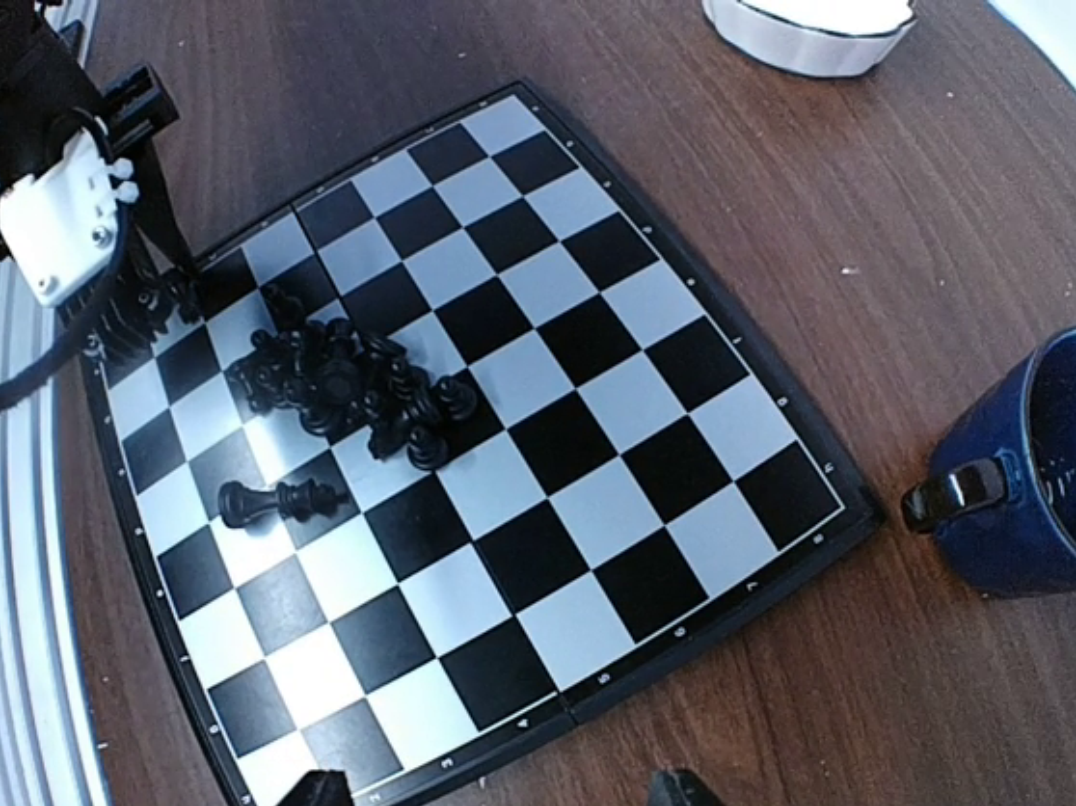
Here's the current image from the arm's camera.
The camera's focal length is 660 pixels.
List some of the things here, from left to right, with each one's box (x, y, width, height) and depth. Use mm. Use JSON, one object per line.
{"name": "black chess piece", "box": [218, 478, 129, 52], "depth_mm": 245}
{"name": "black chess piece", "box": [249, 357, 36, 58], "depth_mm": 269}
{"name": "black chess piece", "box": [260, 283, 47, 49], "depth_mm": 284}
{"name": "black chess piece", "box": [283, 376, 29, 35], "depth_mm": 257}
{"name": "black chess piece", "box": [287, 328, 37, 50], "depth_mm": 257}
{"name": "black chess piece", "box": [299, 403, 48, 35], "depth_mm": 257}
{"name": "black chess piece", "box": [303, 320, 27, 33], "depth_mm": 266}
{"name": "black chess piece", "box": [314, 359, 50, 48], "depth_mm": 247}
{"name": "black chess piece", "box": [326, 318, 29, 23], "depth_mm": 265}
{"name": "black chess piece", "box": [359, 332, 48, 29], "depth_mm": 252}
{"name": "black chess piece", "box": [361, 390, 32, 36], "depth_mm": 243}
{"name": "black chess piece", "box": [368, 415, 43, 46], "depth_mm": 248}
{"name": "black chess piece", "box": [388, 357, 42, 46], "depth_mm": 248}
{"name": "black chess piece", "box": [405, 384, 40, 44], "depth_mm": 243}
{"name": "black chess piece", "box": [407, 424, 44, 48], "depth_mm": 244}
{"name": "black chess piece", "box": [432, 376, 46, 46], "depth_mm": 248}

